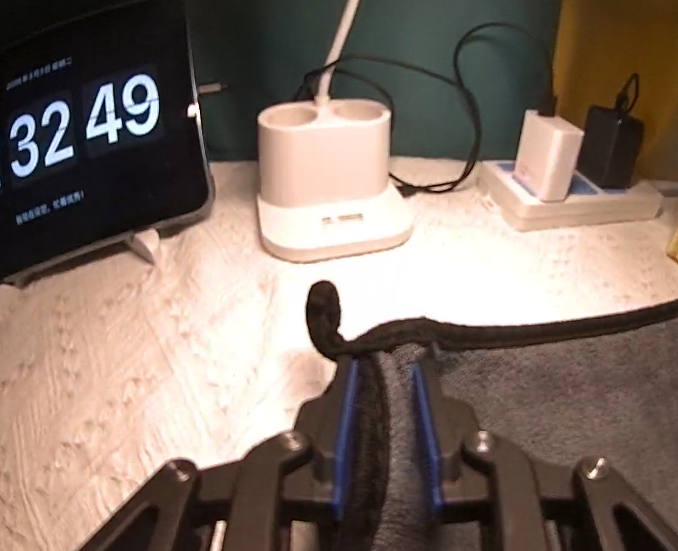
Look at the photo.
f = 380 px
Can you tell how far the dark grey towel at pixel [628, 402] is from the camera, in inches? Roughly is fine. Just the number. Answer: 5
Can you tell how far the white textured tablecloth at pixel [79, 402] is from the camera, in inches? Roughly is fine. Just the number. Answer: 6
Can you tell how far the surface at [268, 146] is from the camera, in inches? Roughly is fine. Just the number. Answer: 9
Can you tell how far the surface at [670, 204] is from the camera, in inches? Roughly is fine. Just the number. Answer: 12
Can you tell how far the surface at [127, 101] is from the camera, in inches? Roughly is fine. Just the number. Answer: 8
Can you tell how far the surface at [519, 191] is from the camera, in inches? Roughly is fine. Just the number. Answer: 10
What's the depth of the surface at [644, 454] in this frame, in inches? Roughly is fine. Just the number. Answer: 4
